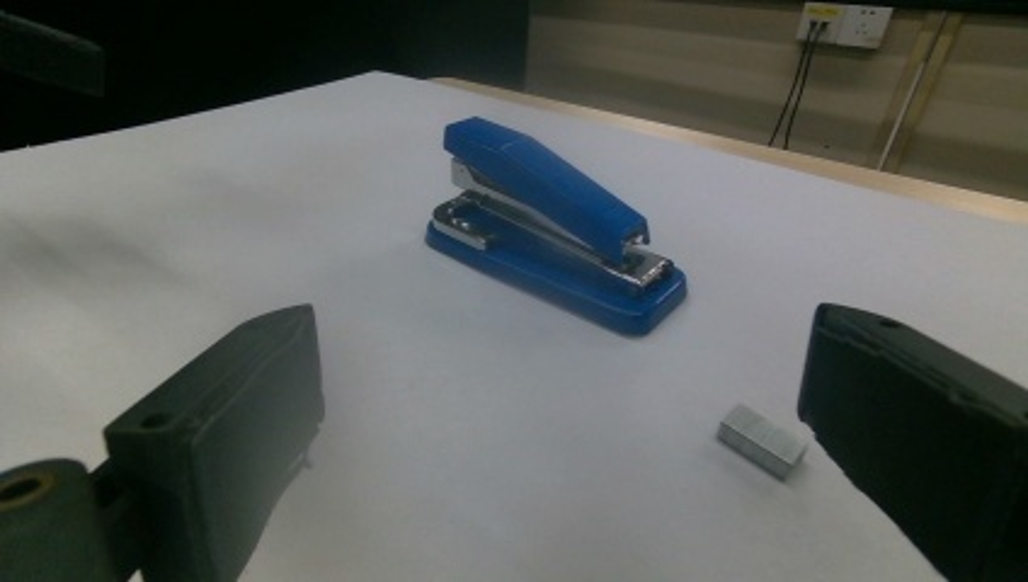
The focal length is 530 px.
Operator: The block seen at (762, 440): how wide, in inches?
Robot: 0.6 inches
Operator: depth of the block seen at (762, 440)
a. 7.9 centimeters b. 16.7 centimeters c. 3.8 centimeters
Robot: b.
